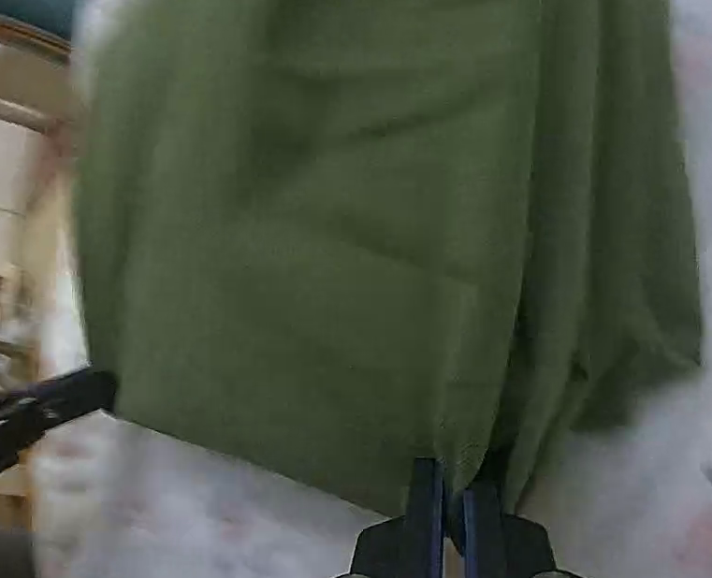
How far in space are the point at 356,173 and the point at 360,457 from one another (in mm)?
79

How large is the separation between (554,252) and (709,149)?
0.060 meters

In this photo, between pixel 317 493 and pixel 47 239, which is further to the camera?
pixel 47 239

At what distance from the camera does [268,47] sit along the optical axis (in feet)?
0.579

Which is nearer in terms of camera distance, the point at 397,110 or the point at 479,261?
the point at 479,261

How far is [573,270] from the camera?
0.125m

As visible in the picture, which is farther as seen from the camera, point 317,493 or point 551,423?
point 317,493

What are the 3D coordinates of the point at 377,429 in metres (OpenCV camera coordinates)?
(0.005, 0.037, 0.150)

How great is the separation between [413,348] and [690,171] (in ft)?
0.297

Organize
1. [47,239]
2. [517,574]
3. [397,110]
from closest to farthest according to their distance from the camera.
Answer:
1. [517,574]
2. [397,110]
3. [47,239]

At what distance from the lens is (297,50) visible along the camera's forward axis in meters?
0.174

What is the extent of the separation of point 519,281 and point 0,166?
280.9 centimetres

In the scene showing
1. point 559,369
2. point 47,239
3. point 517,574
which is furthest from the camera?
point 47,239

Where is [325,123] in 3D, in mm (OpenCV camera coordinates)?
(-10, -50, 170)

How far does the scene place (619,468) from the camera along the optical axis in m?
0.134

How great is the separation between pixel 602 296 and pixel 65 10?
2.058 feet

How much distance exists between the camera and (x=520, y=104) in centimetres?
12.8

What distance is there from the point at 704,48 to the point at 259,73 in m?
0.139

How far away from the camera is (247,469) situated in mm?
225

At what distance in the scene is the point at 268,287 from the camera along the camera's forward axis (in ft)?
0.552

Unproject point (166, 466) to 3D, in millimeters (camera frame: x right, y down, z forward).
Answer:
(-95, 84, 263)

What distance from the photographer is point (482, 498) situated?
0.106 m

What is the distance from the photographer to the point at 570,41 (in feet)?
0.419
